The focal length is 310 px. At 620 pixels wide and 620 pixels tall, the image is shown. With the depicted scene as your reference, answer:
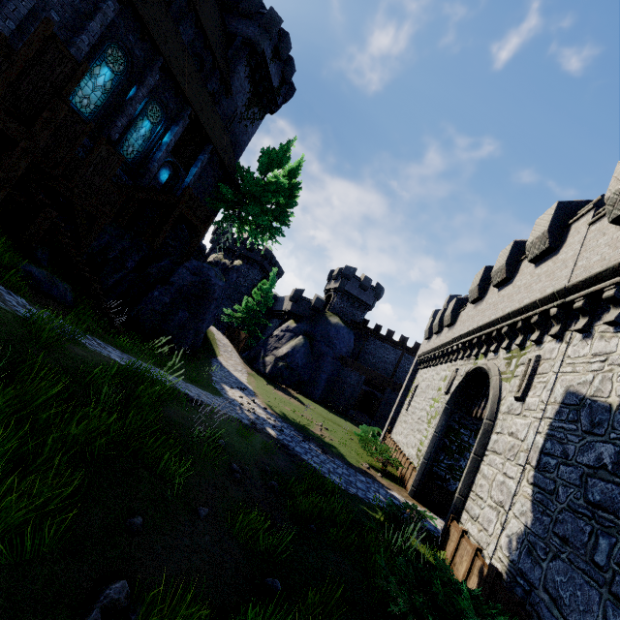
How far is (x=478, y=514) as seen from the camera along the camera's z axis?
8789 mm

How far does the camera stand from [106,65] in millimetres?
14367

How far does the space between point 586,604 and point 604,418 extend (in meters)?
3.17

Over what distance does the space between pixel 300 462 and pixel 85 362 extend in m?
7.45

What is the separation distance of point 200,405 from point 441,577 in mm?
7122

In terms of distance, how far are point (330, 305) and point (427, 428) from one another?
2647 centimetres

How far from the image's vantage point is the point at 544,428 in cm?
775

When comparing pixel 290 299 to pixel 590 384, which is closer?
pixel 590 384

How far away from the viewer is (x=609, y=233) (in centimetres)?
789

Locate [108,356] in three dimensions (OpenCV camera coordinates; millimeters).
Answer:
(-4866, 1132, 7469)

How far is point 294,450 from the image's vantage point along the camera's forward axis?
40.4 feet

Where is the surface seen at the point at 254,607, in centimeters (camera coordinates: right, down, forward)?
(-77, 410, 426)

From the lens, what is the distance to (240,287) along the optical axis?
172ft

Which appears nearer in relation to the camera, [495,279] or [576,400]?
[576,400]

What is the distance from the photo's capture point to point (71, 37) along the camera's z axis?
41.8 ft

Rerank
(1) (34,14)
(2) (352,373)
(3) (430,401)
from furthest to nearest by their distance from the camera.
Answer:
(2) (352,373) → (3) (430,401) → (1) (34,14)

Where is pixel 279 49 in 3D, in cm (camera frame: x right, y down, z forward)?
(-275, -2345, 2795)

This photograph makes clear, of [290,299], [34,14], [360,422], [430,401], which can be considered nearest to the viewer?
[34,14]

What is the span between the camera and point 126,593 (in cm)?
324

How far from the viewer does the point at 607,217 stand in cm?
770

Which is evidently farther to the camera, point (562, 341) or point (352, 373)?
point (352, 373)

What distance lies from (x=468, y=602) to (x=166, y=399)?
6.45 m

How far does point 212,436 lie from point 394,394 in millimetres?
30647
